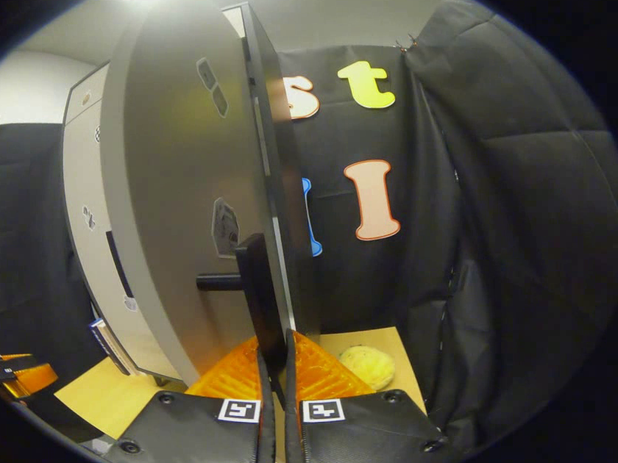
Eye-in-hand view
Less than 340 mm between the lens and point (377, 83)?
no
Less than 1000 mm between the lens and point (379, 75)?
yes
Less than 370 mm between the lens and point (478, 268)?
no
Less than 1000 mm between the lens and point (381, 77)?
yes
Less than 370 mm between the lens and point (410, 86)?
no
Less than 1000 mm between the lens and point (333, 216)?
yes
